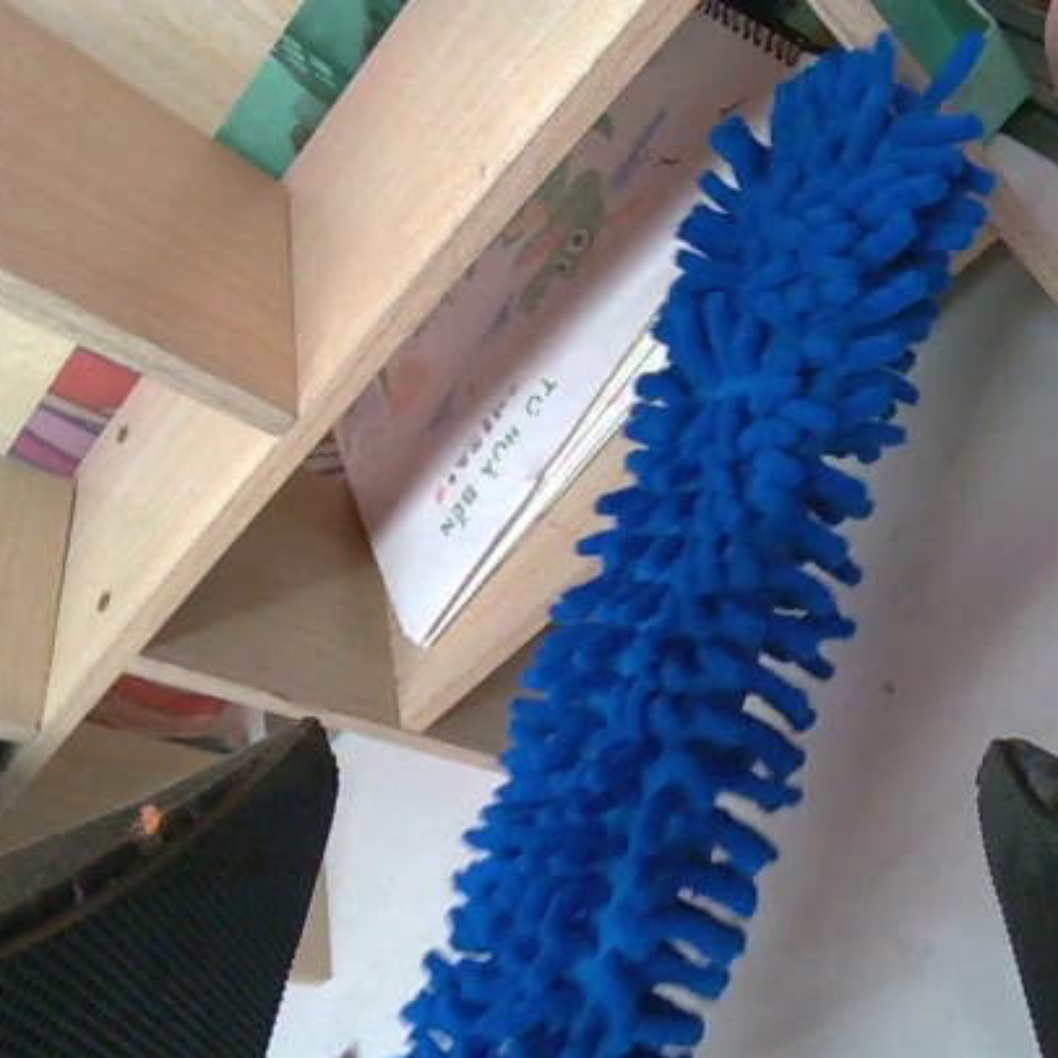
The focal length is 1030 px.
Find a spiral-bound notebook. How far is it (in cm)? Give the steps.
Pixel: (509, 389)
Edges: (373, 547), (797, 49)
Size in the image = sqrt((797 - 373)^2 + (547 - 49)^2) = 654 px
Real size ≈ 27.8 cm
Distance from the camera = focal length * real size / size in the image = 1030 * 27.8 / 654 = 43.8 cm
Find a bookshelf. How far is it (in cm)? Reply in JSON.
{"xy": [53, 201], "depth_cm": 28.7}
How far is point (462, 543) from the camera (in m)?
0.442
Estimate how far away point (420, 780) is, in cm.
65.2
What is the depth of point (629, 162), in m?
0.419
